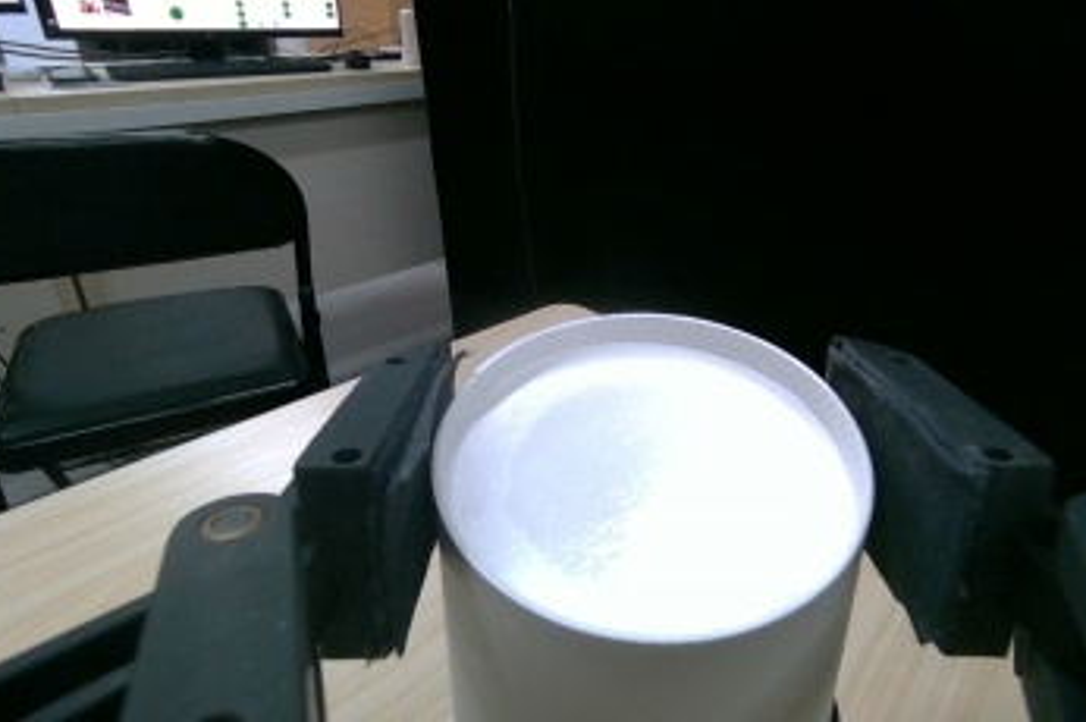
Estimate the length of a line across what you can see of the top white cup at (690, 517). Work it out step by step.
Real span ≈ 4.9 cm
Opposite edges: (440, 517), (867, 517)
Span in pixels = 867 - 440 = 427 px
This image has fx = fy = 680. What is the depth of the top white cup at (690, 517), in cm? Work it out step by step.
Depth = focal length · real span / span in pixels = 680 · 4.9 / 427 = 7.8 cm
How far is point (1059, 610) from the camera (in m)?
0.063
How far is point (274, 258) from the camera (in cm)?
152.3
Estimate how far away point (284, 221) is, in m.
0.887
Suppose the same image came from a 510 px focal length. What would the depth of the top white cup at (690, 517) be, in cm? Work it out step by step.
Depth = focal length · real span / span in pixels = 510 · 4.9 / 427 = 5.9 cm
